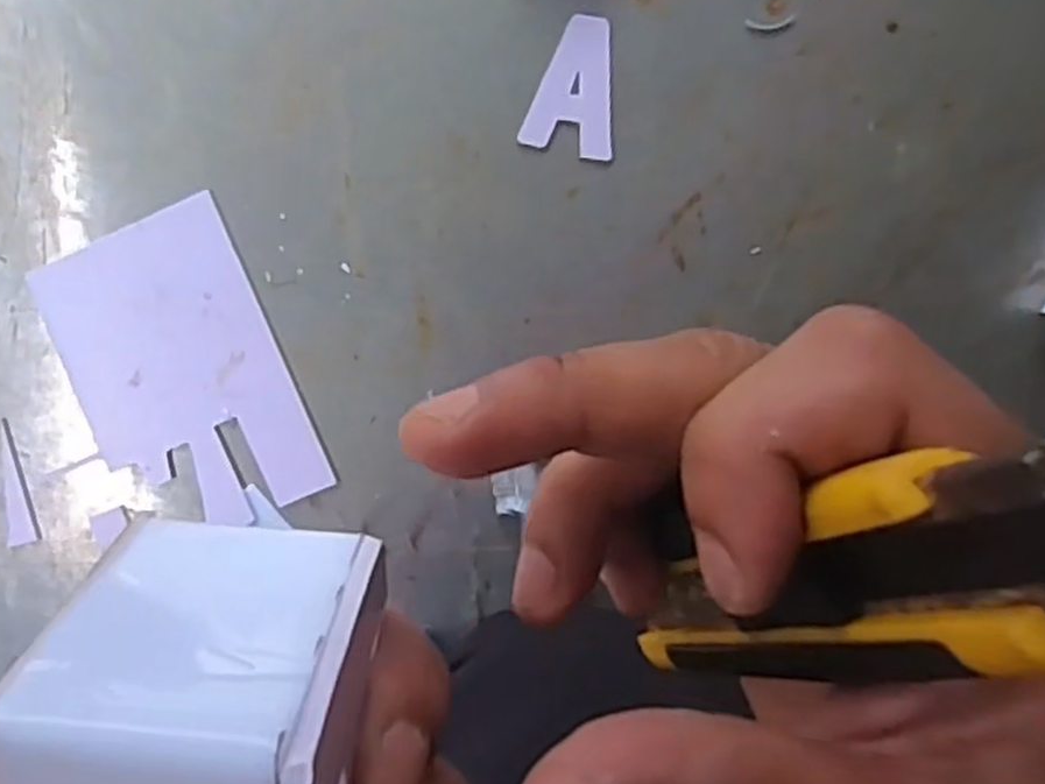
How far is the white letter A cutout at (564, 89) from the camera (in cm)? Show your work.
Edge pixels: (585, 14), (585, 162)
True size: about 9.1 cm
Size in the image = 162 - 14 = 148 px
Focal length: about 910 px
Distance from the camera = focal length * true size / size in the image = 910 * 9.1 / 148 = 56.0 cm
